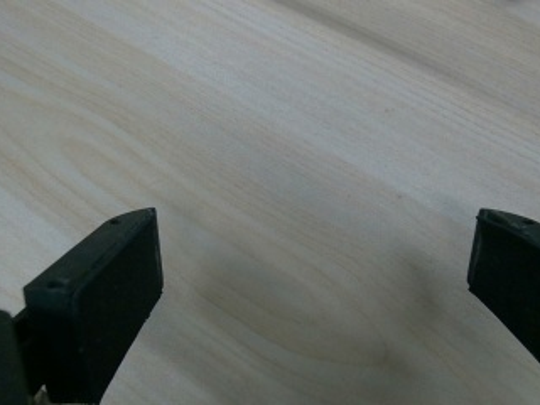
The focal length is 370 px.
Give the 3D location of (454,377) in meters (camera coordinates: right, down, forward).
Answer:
(0.055, 0.052, 0.106)

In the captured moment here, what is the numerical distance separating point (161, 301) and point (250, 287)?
2.8 cm

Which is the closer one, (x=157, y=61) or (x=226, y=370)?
(x=226, y=370)

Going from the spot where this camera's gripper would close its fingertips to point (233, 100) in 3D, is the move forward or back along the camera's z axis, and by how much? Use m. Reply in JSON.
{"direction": "forward", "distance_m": 0.018}

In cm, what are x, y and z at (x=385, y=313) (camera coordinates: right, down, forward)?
(3.6, 3.4, 11.1)

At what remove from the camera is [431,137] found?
0.403 ft

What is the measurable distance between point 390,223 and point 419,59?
6.1cm

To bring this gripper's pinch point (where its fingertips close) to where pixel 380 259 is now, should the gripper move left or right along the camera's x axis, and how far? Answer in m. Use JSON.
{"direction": "right", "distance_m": 0.022}

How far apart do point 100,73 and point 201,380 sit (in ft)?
0.367

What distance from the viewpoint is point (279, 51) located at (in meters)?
0.134

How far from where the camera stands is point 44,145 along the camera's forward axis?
13.1cm

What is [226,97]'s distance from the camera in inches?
5.14

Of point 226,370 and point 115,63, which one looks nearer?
point 226,370

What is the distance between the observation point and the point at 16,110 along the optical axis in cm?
13.5

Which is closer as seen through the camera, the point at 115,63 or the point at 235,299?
the point at 235,299

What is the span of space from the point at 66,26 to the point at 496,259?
6.42 inches

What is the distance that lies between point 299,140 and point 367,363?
0.242ft

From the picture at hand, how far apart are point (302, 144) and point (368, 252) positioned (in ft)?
0.138

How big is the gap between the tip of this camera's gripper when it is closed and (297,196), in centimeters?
1.3

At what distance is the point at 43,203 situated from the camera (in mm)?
126

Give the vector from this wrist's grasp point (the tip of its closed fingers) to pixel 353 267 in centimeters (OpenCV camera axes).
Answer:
(1.4, 1.4, 0.3)

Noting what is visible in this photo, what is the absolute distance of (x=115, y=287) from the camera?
0.072 meters

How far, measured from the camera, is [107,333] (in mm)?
69

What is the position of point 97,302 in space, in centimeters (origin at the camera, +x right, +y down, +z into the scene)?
(-3.0, 1.8, 6.5)

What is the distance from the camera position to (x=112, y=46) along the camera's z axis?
13.8 cm
